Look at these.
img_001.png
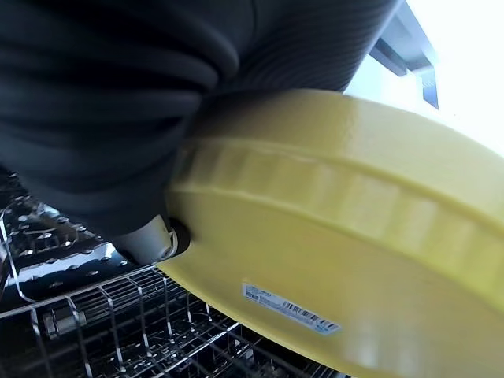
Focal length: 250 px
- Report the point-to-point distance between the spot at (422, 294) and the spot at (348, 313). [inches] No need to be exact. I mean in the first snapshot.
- 2 inches
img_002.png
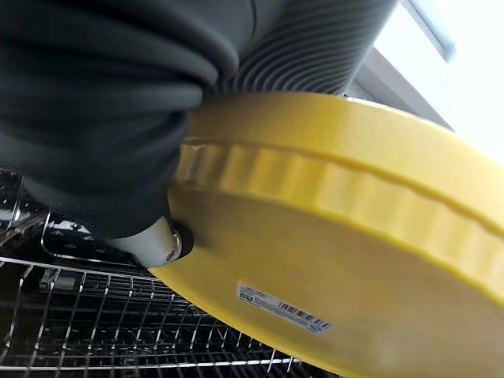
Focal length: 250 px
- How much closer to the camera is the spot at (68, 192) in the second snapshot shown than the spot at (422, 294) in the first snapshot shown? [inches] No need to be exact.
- 1 inch
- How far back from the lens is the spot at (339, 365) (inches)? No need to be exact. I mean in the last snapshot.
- 8 inches
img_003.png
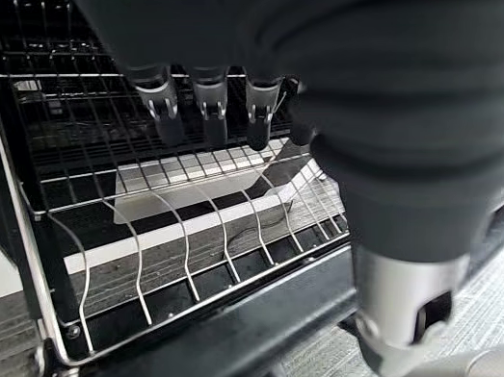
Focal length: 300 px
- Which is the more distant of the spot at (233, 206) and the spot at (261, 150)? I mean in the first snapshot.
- the spot at (233, 206)
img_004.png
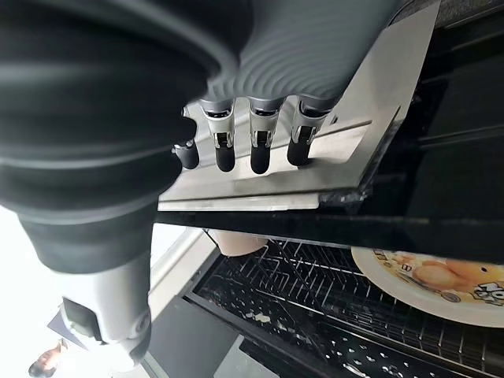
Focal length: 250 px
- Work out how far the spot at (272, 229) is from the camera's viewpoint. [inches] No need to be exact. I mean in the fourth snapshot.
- 6 inches
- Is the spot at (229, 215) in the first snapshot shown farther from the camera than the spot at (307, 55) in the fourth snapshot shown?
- yes
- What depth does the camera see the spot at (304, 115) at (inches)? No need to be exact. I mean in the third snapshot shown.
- 3 inches
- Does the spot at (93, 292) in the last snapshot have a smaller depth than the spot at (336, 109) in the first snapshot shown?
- no
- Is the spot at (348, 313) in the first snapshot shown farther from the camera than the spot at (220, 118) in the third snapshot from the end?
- yes
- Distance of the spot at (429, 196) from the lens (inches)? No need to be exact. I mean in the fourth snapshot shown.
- 4 inches
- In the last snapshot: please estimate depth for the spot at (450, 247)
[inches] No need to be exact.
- 3 inches
